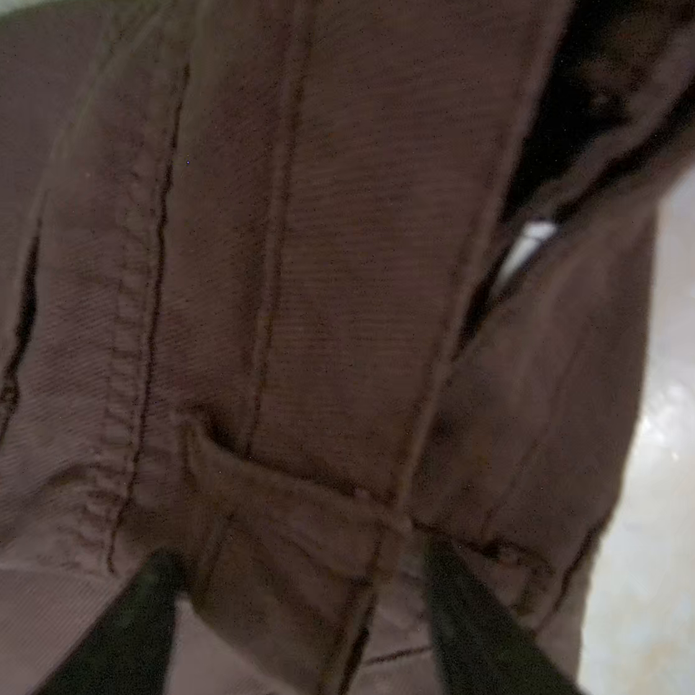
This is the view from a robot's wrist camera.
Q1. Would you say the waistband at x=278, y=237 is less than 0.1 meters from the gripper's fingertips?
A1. yes

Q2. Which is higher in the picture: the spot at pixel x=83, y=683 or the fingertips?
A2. the fingertips

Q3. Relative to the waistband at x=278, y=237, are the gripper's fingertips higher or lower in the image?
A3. lower

